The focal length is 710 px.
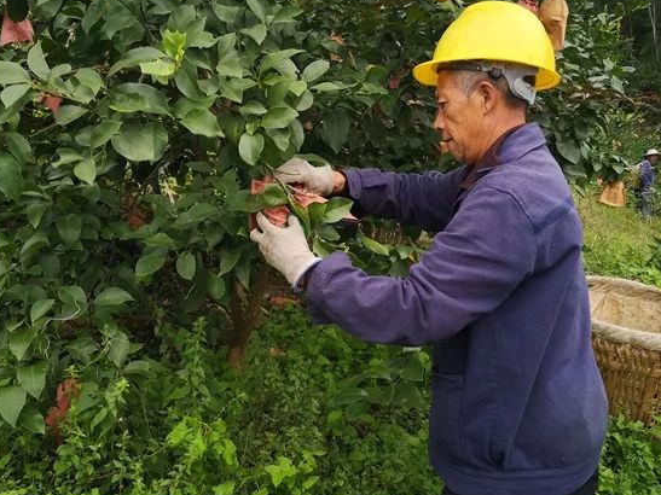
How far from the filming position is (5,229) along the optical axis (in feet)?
6.71

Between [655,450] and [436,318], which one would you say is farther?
[655,450]

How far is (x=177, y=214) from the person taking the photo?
5.30ft

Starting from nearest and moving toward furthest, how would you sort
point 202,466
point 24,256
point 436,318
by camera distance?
point 436,318 < point 24,256 < point 202,466

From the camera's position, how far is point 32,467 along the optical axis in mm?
1885

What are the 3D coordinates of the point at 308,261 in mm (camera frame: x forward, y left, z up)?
(1366, 42, -27)

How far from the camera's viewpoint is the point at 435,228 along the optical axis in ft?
6.37

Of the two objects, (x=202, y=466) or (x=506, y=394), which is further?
(x=202, y=466)

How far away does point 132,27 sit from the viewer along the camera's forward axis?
145 centimetres

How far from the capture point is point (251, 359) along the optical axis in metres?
2.47

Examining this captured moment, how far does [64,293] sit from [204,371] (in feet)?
2.17

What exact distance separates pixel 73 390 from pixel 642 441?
199 cm

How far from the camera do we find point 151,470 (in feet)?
6.15

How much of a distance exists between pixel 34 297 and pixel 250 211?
58 cm

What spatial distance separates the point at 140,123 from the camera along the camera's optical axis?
1387 mm

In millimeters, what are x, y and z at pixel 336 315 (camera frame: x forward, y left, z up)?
(1317, -11, -128)

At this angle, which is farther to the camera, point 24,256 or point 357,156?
point 357,156

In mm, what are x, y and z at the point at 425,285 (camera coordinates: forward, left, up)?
(1305, -176, -71)

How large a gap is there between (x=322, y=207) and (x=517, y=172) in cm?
39

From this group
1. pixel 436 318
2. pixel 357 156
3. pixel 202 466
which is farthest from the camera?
pixel 357 156

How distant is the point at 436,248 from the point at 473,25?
48 centimetres

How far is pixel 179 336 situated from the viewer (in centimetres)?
211

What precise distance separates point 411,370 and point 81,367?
791mm
